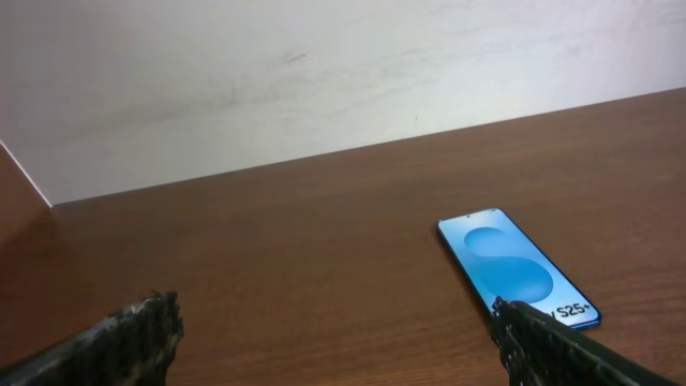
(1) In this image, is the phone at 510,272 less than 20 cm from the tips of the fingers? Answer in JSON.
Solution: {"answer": false}
